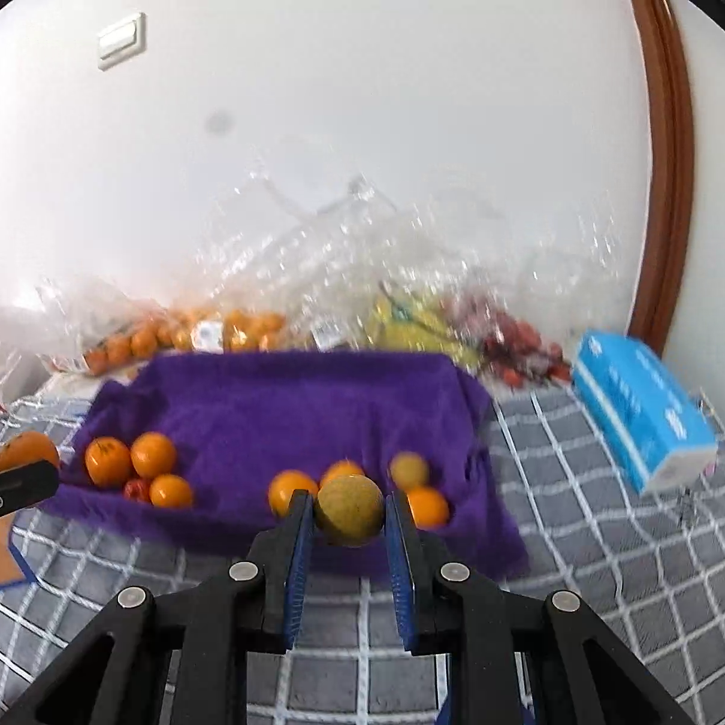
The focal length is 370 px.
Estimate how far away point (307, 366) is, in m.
0.368
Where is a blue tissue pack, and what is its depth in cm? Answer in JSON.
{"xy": [659, 436], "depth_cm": 20.2}
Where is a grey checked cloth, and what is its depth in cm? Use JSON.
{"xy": [589, 531], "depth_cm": 20.9}
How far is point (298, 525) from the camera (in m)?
0.096
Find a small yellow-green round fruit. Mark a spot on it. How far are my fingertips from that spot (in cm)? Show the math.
Where the fingertips would meet: at (352, 510), depth ≈ 12.9 cm
Small yellow-green round fruit: at (350, 509), depth ≈ 11.1 cm
Ahead = object depth - fingertip depth = 11.1 - 12.9 = -1.8 cm
Right of the fingertips ≈ -0.1 cm
Down from the fingertips ≈ -0.5 cm
Distance = sqrt(ahead^2 + right^2 + down^2) = sqrt((-1.8)^2 + (-0.1)^2 + (-0.5)^2) = 1.9 cm
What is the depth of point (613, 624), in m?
0.150
